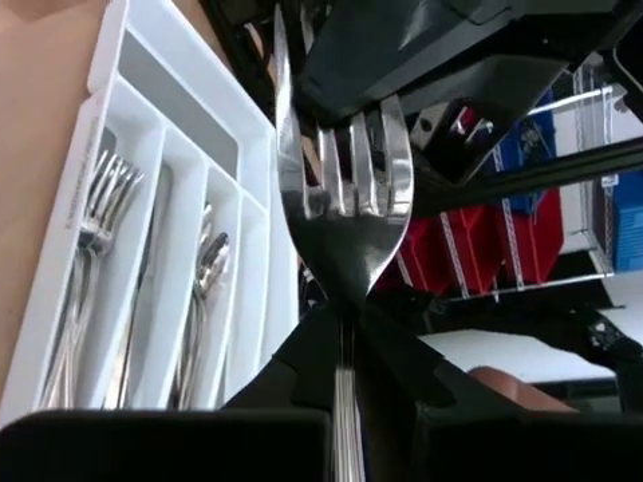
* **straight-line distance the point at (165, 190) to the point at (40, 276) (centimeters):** 15.3
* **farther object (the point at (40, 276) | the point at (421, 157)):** point at (40, 276)
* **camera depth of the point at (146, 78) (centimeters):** 41.4
